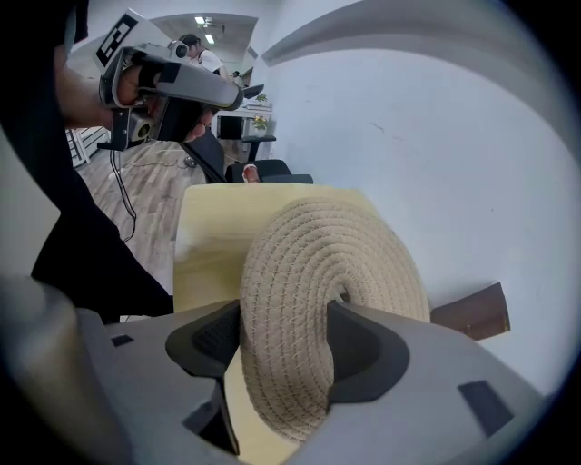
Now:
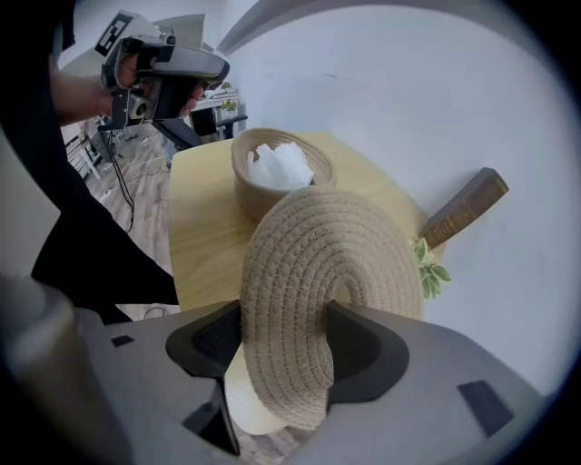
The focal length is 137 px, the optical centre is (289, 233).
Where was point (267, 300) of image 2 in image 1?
moved
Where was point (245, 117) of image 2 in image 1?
[273, 139]
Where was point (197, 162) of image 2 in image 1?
[213, 213]
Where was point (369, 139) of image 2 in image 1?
[399, 213]
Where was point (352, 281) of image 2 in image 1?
moved
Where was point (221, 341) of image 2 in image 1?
on the gripper
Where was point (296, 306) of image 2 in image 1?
moved
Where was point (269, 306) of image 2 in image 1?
moved
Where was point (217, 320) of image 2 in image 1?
on the gripper
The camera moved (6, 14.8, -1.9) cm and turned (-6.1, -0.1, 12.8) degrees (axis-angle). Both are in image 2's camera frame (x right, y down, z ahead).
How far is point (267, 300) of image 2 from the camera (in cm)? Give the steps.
Match in image 1: it moved, so can't triangulate
Depth: about 8.2 cm
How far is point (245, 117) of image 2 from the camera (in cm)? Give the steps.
Match in image 1: (273, 139)
Lens distortion: too large to triangulate
Depth: about 81.6 cm
